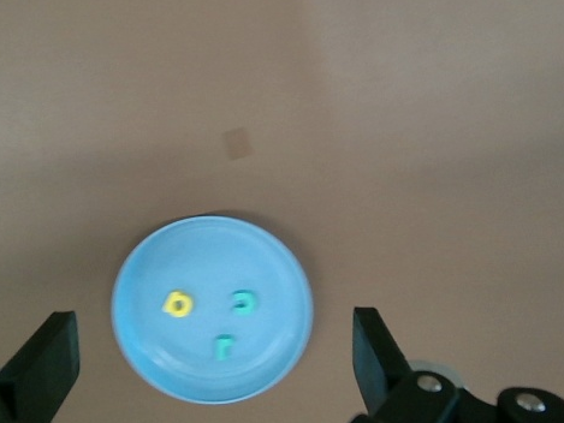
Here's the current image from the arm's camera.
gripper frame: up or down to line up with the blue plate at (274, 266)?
Shift down.
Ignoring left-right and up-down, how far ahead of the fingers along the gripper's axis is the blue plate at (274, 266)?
The blue plate at (274, 266) is 306 mm ahead.
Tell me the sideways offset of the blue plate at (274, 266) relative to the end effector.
About 37 mm right, I think.
